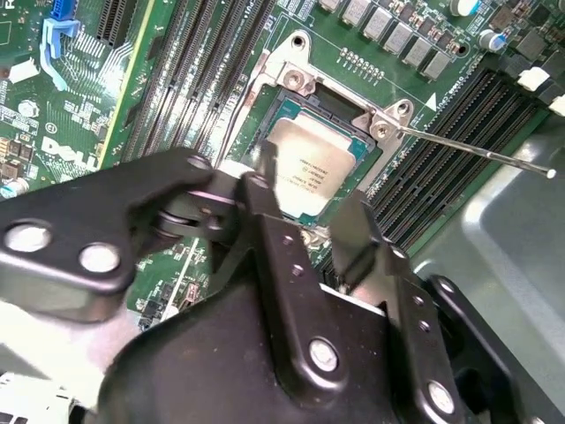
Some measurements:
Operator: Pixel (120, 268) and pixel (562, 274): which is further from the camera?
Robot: Pixel (562, 274)
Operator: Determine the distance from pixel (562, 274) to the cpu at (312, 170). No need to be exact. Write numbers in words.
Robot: Eleven centimetres
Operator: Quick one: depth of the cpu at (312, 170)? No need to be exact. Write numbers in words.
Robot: Seventeen centimetres
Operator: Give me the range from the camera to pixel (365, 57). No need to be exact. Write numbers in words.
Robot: Fifteen centimetres
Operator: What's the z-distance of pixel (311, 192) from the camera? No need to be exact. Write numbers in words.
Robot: Seventeen centimetres
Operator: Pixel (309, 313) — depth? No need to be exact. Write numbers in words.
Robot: Seven centimetres
